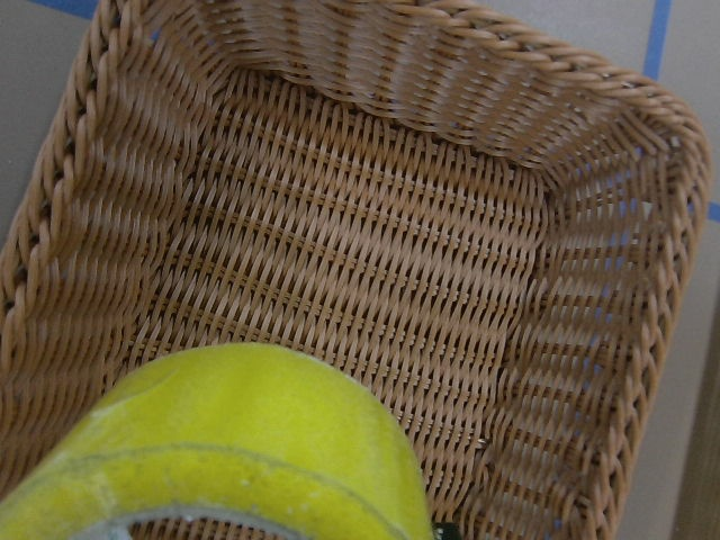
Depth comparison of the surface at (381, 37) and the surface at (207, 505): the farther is the surface at (381, 37).
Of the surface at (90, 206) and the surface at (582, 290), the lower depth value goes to the surface at (90, 206).
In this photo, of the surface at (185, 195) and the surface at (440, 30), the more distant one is the surface at (185, 195).
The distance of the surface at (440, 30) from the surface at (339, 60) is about 4.7 centimeters.
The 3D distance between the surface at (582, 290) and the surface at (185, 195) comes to 18.8 centimeters.
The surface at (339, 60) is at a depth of 22.9 centimeters.
